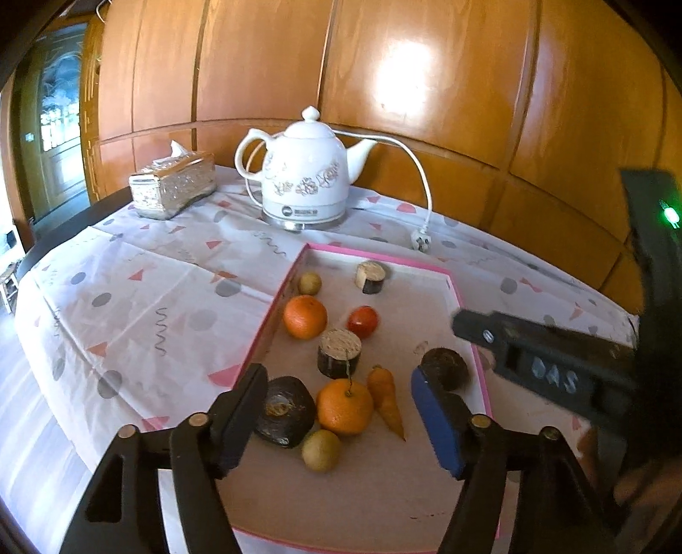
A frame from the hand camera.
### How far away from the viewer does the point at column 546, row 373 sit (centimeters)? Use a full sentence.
Seen from the camera, the point at column 546, row 373 lies at a depth of 6.4 cm.

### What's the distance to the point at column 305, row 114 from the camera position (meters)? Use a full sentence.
The point at column 305, row 114 sits 0.359 m from the camera.

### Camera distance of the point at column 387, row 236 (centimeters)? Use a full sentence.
The z-distance from the camera to the point at column 387, row 236 is 43.3 cm.

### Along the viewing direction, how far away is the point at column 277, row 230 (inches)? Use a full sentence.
The point at column 277, row 230 sits 15.6 in from the camera.

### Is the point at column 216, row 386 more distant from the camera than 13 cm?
yes

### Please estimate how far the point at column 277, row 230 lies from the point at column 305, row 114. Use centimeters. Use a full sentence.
From the point at column 277, row 230 to the point at column 305, row 114 it is 19.6 cm.

